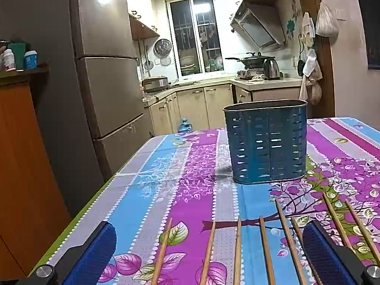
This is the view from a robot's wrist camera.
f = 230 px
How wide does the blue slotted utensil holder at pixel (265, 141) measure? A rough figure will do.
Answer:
0.15 m.
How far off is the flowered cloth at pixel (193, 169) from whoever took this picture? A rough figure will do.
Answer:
0.53 m.
